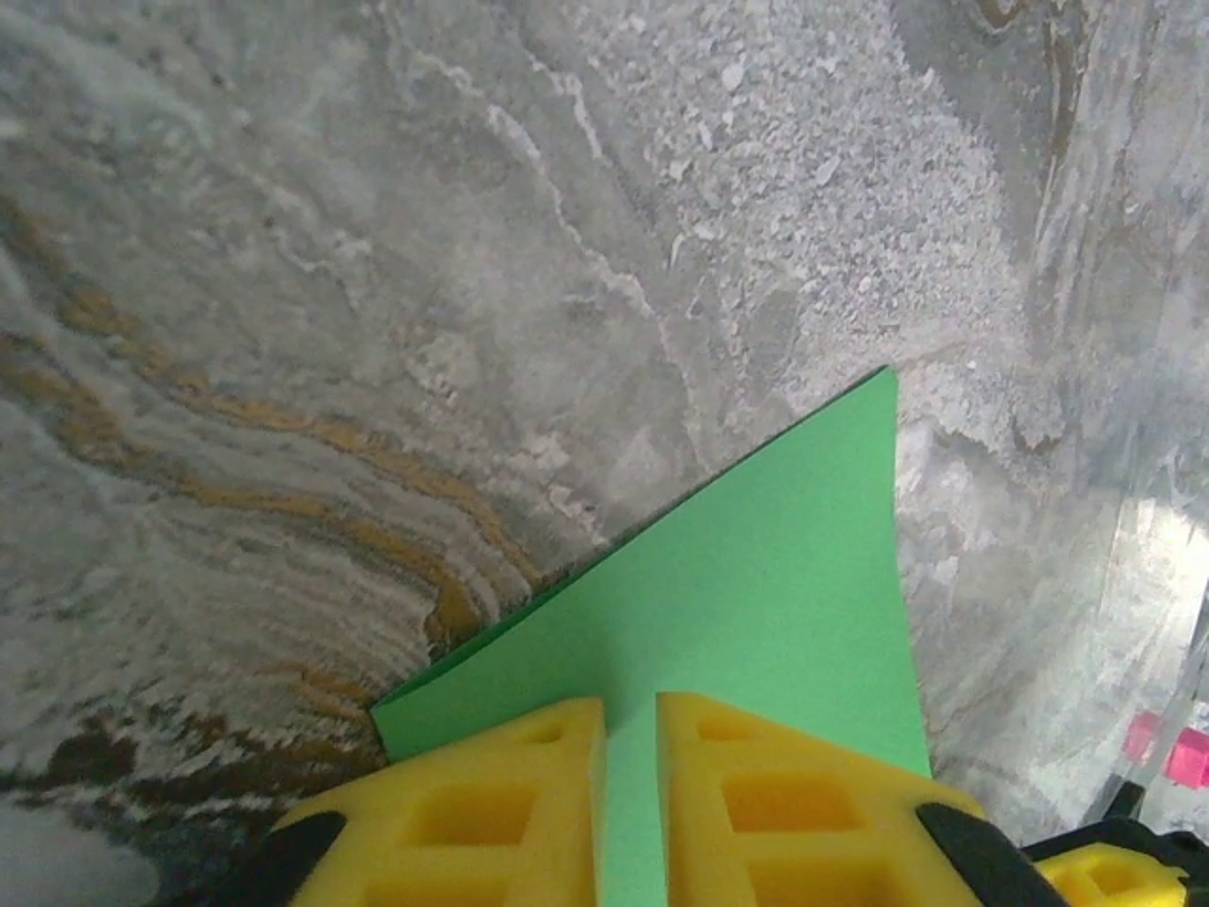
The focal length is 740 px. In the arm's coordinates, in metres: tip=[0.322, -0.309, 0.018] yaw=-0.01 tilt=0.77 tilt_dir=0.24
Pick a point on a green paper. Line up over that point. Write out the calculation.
Green paper: at (752, 599)
Going straight down, the gripper lands at: (614, 727)
Error right in the picture ~ 0.027 m
Error up in the picture ~ 0.008 m
Picture right, in the arm's axes = (cos(yaw), sin(yaw)) = (cos(-0.01), sin(-0.01)) = (1.000, -0.010)
Picture up, in the arm's axes = (-sin(yaw), cos(yaw)) = (0.010, 1.000)
Move = error right * picture right + error up * picture up = 0.027 * (1.000, -0.010) + 0.008 * (0.010, 1.000) = (0.027, 0.008) m
New position = tip + move = (0.322, -0.309) + (0.027, 0.008) = (0.349, -0.301) m
Distance to move = sqrt(0.027**2 + 0.008**2) = 0.028 m
Lined up before moving (within 0.02 m)? 0.028 >= 0.02, so no
